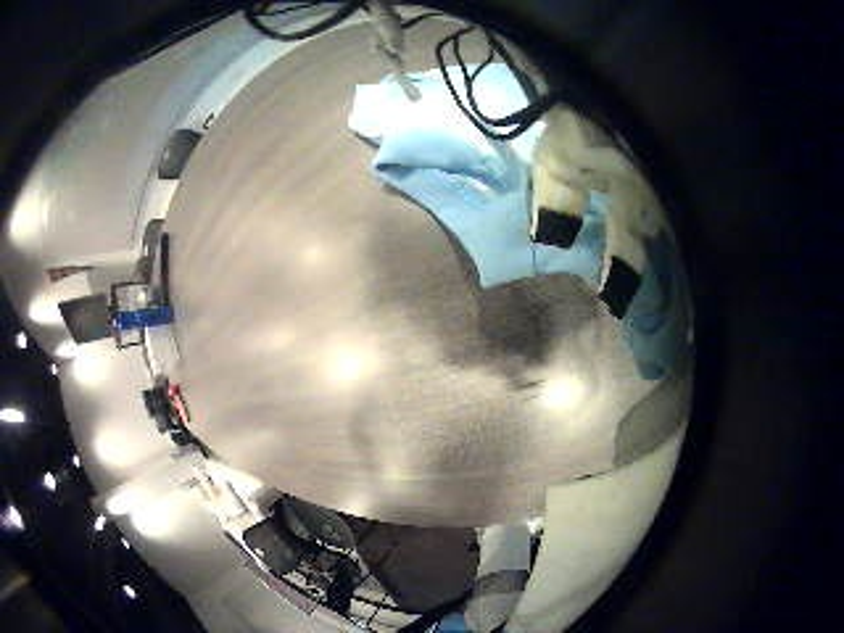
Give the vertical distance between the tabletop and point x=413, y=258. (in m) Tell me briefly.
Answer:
Its height is 0.000 metres.
